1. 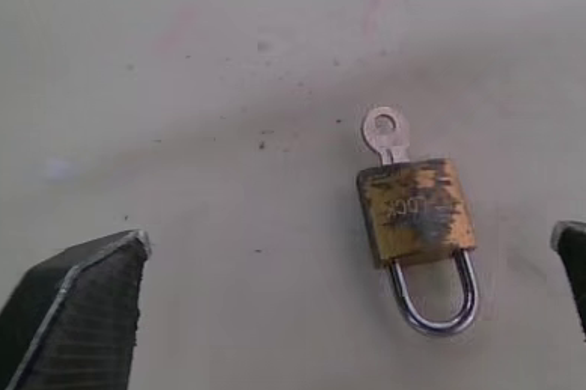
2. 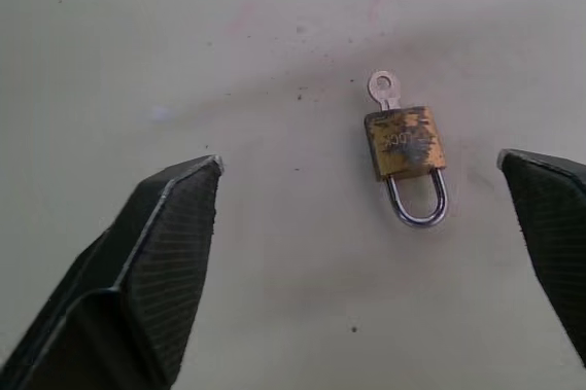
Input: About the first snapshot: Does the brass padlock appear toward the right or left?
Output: Right.
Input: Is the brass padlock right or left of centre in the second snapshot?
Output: Right.
